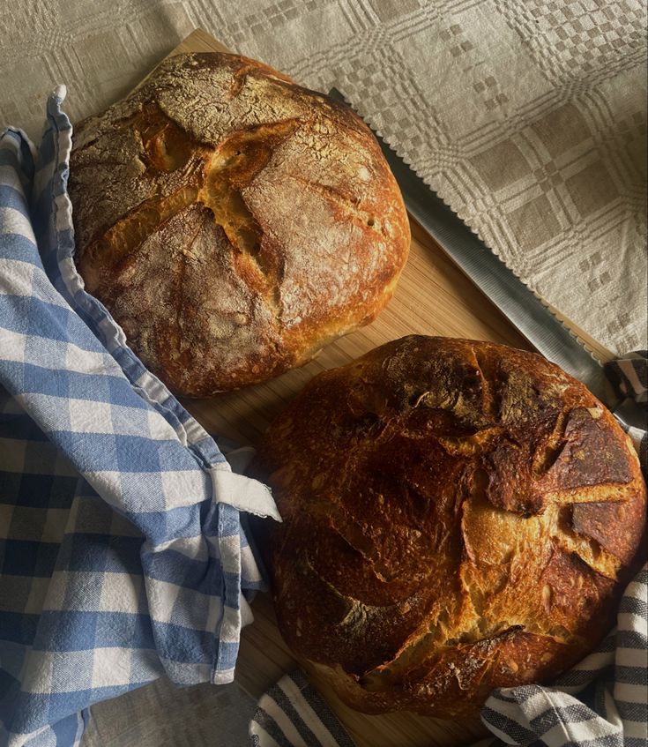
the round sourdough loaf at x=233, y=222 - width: 220 mm
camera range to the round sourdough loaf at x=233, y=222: 674 mm
